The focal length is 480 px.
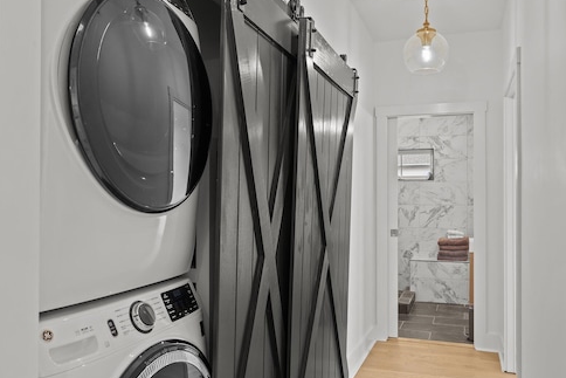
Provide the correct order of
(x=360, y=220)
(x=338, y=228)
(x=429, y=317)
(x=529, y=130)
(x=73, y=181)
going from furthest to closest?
(x=429, y=317), (x=360, y=220), (x=338, y=228), (x=529, y=130), (x=73, y=181)

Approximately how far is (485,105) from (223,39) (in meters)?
3.26

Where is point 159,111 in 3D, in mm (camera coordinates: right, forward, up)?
(-310, 1226, 194)

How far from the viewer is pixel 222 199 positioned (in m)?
1.50

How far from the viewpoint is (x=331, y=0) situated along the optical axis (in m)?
3.17

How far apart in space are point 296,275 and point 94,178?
123 centimetres

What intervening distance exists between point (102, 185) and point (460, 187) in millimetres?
5811

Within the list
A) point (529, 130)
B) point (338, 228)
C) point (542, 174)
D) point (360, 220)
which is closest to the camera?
point (542, 174)

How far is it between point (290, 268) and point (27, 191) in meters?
1.42

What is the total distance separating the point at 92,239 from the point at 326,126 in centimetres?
170

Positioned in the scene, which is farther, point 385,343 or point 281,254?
point 385,343

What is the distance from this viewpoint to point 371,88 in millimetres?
4391

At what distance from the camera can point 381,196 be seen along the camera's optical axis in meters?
4.47

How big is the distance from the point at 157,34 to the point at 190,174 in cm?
38

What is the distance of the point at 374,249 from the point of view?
441 centimetres

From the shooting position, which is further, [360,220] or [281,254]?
[360,220]

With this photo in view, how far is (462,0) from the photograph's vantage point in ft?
11.7

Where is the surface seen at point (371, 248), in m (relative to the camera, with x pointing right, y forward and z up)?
(0.80, 4.30, -0.54)

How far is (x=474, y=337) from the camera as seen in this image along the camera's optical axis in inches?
164

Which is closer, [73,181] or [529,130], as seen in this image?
[73,181]

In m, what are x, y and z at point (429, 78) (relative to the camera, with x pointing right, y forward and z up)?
(1.35, 4.34, 1.01)

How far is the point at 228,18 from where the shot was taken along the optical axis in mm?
1545

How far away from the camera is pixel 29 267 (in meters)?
0.77
